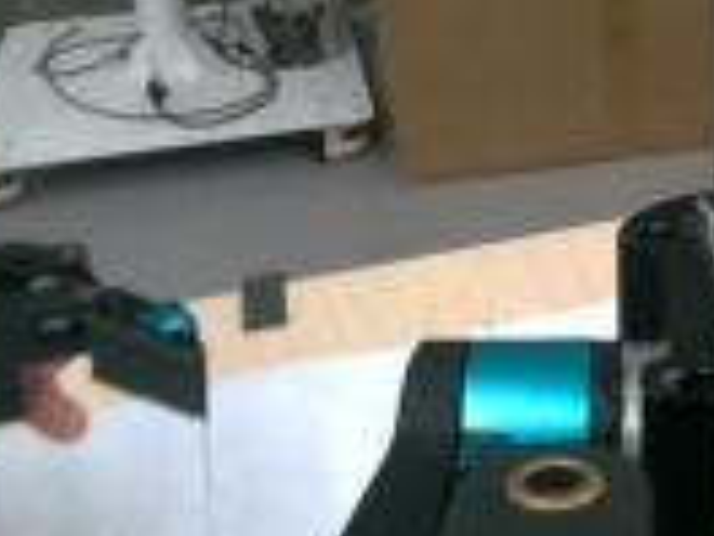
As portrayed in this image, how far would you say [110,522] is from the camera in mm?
461

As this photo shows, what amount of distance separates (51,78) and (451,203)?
0.796 meters

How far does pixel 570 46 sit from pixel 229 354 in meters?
1.464

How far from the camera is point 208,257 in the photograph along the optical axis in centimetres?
187.2

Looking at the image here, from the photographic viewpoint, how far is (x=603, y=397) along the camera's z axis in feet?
0.279

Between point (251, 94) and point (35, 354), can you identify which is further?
point (251, 94)

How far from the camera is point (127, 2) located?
253.4 cm

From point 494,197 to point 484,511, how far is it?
1882 millimetres

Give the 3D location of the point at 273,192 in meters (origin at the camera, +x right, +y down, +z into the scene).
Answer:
(-0.126, -0.126, 2.022)

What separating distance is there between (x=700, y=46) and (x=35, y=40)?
127.0cm

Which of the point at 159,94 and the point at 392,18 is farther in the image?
the point at 159,94

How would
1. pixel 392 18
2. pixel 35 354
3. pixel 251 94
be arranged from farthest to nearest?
1. pixel 251 94
2. pixel 392 18
3. pixel 35 354

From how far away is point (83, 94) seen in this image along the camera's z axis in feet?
7.202

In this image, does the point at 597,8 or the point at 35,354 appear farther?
the point at 597,8

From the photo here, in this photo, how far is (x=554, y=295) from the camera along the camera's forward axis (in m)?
0.565

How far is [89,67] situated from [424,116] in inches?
26.98

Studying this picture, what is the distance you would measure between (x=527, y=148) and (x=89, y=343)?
1693 mm

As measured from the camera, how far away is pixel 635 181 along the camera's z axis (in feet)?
6.320

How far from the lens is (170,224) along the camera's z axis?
1970 mm

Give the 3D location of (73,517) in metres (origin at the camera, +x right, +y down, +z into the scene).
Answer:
(-0.100, 0.091, 0.466)

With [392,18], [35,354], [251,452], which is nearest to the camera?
[35,354]

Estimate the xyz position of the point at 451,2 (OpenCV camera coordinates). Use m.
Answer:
(0.153, -0.419, 1.868)

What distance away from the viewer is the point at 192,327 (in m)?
0.354
